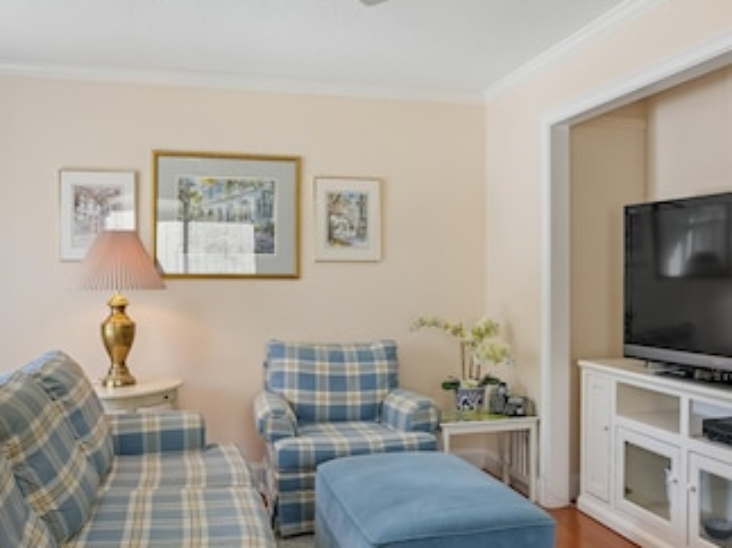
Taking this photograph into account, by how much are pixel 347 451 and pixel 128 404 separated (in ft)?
3.93

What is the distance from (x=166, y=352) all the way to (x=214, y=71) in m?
1.69

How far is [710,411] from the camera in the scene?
2.83m

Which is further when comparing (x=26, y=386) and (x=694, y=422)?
(x=694, y=422)

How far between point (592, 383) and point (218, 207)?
2.39 metres

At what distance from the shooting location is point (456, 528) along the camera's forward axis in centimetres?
217

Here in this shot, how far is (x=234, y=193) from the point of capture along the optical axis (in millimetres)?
4282

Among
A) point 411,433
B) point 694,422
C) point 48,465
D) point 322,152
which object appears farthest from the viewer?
point 322,152

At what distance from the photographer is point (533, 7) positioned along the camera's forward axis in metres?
3.13

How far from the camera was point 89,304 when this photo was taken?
13.5 feet

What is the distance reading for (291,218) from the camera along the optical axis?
4.35m

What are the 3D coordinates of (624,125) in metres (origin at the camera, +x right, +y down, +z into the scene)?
(1.50, -0.85, 3.95)

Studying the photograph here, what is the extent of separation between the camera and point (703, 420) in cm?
286

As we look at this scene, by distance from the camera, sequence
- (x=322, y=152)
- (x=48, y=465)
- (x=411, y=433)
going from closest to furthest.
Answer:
(x=48, y=465) → (x=411, y=433) → (x=322, y=152)

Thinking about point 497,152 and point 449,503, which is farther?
point 497,152

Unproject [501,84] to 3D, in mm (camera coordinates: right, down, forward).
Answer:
(859, -1180, 4339)

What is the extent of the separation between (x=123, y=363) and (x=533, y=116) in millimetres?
2652

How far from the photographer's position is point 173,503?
2498 mm

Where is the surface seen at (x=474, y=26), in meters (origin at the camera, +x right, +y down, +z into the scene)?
(0.53, -1.19, 3.36)

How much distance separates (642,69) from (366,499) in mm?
2137

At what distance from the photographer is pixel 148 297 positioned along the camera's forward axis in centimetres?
417

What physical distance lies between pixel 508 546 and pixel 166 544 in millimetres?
1071

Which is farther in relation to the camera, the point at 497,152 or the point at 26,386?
the point at 497,152
